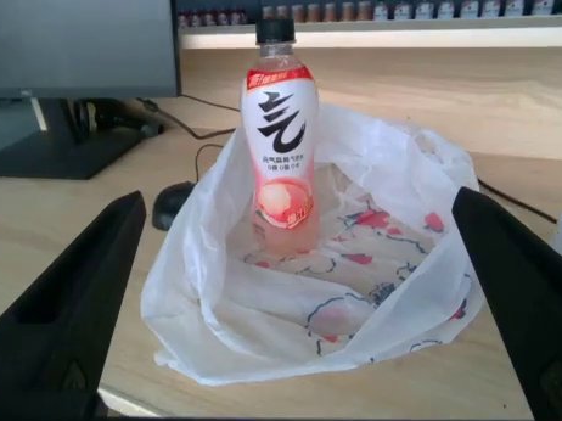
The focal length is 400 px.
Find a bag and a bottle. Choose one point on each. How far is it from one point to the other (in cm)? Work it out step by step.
Bag: at (257, 316), depth: about 31.1 cm
Bottle: at (279, 102), depth: about 31.3 cm
Gap across the image: about 16.9 cm
Depth gap = 31.3 - 31.1 = 0.2 cm
Total distance = sqrt(gap across the image^2 + depth gap^2) = sqrt(16.9^2 + 0.2^2) = 16.9 cm
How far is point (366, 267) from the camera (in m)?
0.375
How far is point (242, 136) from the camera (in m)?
0.415
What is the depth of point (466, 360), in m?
0.283
